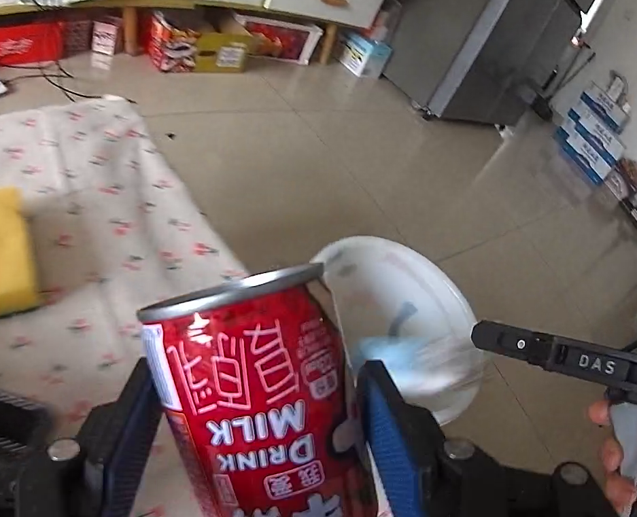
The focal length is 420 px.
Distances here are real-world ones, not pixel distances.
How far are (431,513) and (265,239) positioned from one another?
2.390 ft

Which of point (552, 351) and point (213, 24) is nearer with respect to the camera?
point (552, 351)

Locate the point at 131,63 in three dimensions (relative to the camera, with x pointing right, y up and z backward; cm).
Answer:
(-51.2, 56.1, -101.0)

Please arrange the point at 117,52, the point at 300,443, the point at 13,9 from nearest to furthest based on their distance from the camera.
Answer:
the point at 300,443, the point at 13,9, the point at 117,52

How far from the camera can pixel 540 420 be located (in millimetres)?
794

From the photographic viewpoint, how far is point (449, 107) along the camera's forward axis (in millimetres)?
1489

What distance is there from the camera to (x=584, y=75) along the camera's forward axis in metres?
2.670

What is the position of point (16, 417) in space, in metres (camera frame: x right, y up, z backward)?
(-0.125, -0.068, -0.134)

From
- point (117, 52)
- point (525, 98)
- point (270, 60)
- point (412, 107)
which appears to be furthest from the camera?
point (525, 98)

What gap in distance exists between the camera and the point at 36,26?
783 millimetres

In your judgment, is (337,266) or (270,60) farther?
(270,60)

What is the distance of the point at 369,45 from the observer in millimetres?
1487

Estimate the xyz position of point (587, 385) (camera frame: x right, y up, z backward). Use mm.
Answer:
(765, -342, -953)

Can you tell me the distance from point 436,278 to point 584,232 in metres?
1.660

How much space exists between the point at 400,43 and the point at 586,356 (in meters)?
1.626

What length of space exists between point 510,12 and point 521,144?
3.067ft

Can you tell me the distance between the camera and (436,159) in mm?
1348

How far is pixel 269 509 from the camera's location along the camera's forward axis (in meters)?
0.081

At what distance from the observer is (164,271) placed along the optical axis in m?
0.273

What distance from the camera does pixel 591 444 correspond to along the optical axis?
82.1 cm

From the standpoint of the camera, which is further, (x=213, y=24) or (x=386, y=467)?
(x=213, y=24)

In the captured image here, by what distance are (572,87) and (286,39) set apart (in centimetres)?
275.5
